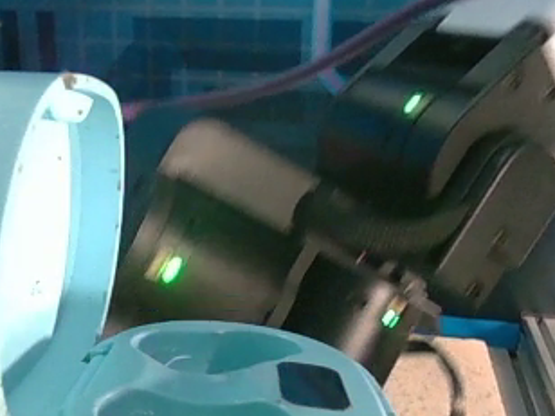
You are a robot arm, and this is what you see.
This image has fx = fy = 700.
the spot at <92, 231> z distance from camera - 10.8 centimetres.
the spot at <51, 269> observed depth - 9.8 centimetres.
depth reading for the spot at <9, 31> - 74.3 centimetres.
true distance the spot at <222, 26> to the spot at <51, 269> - 64.2 centimetres.
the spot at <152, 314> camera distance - 19.0 centimetres.
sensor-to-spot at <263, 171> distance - 20.7 centimetres.
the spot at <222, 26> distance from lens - 71.1 centimetres.
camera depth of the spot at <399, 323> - 23.8 centimetres.
